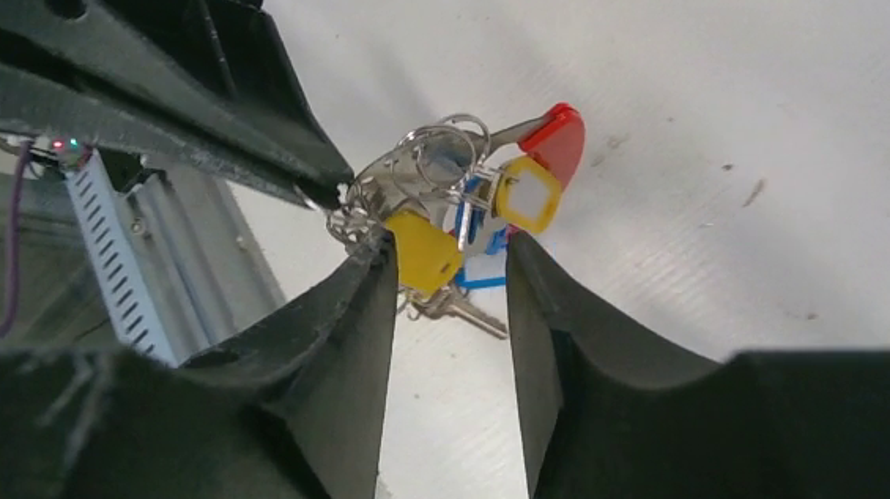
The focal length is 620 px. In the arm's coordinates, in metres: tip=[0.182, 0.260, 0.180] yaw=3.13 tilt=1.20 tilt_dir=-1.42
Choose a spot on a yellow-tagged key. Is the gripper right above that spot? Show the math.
Yellow-tagged key: at (526, 199)
Where the gripper would land: (586, 298)
Error right in the image ~ 0.002 m
Error up in the image ~ 0.025 m
Image right, in the arm's axes = (cos(yaw), sin(yaw)) = (cos(3.13), sin(3.13)) = (-1.000, 0.012)
Image up, in the arm's axes = (-sin(yaw), cos(yaw)) = (-0.012, -1.000)
Move = error right * image right + error up * image up = 0.002 * (-1.000, 0.012) + 0.025 * (-0.012, -1.000) = (-0.002, -0.025) m
Goal = tip + move = (0.182, 0.260) + (-0.002, -0.025) = (0.180, 0.235) m
Distance to move = sqrt((-0.002)**2 + (-0.025)**2) = 0.025 m
Lined up (within 0.02 m)? 0.025 >= 0.02, so no
